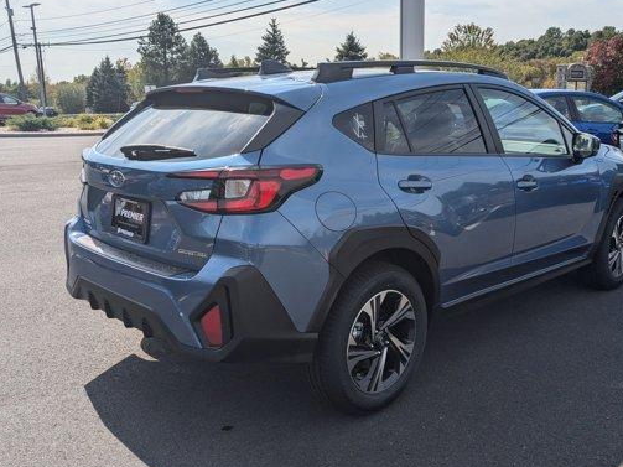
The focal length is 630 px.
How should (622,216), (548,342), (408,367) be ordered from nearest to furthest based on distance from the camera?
1. (408,367)
2. (548,342)
3. (622,216)

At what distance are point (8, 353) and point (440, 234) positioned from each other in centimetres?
275

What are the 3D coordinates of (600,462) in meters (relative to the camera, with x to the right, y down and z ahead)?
(1.29, 1.03, 2.81)

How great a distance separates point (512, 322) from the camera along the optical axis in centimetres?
450

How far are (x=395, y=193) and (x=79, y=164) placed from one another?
13.2 m

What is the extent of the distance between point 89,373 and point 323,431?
1.50 m

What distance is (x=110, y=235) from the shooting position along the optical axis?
330 cm

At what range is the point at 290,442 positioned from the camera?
302 centimetres

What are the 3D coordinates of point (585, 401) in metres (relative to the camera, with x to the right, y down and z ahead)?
(1.46, 0.90, 3.33)

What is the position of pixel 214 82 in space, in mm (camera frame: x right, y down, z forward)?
(-535, -839, 3501)

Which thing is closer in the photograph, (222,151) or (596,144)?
(222,151)

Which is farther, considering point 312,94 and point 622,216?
point 622,216

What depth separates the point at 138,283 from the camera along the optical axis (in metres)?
2.99

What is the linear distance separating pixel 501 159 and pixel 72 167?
11841 mm

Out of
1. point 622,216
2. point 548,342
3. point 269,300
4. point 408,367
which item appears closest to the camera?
point 269,300

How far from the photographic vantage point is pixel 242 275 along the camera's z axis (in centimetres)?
270

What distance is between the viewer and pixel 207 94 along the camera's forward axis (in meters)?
3.31

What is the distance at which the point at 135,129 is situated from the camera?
11.7ft

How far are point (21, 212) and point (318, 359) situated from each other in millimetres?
6769

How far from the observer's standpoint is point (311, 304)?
2.86 meters

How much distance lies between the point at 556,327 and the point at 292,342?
7.74ft

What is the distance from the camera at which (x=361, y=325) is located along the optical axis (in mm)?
3159
